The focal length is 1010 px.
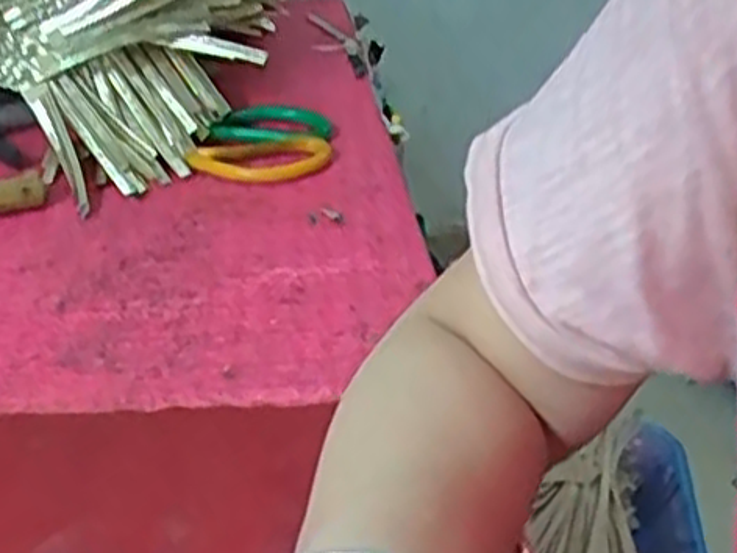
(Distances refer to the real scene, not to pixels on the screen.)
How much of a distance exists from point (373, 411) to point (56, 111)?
0.430 metres

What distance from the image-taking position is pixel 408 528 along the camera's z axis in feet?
0.843

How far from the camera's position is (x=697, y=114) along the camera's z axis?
26.3cm

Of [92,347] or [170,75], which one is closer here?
[92,347]

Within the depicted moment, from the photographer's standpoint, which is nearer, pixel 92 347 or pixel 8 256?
pixel 92 347

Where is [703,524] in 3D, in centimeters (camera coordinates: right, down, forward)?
(36.4, 27.0, 112.2)

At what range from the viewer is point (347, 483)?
0.913ft

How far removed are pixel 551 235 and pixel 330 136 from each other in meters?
0.421

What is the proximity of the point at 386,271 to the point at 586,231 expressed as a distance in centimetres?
28.7

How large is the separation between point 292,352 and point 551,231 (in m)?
0.240

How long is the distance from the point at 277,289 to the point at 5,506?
0.683 ft

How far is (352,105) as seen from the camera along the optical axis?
75.2cm

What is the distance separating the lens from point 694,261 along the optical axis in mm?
286

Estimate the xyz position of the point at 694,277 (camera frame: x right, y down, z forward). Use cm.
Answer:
(9.2, 0.0, 29.2)

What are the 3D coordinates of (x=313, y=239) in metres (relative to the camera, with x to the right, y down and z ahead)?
(-0.033, -0.022, 0.609)

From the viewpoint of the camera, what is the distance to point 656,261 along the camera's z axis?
28.9cm

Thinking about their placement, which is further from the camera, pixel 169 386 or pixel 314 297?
pixel 314 297

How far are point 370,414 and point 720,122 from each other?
5.18 inches

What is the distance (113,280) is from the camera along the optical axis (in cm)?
56.8

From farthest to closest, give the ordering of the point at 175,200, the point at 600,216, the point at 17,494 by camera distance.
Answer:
the point at 175,200 → the point at 17,494 → the point at 600,216

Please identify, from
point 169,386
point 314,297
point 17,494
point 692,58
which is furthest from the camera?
point 314,297

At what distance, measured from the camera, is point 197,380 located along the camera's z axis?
49.3 cm

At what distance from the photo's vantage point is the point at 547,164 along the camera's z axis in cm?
30.9
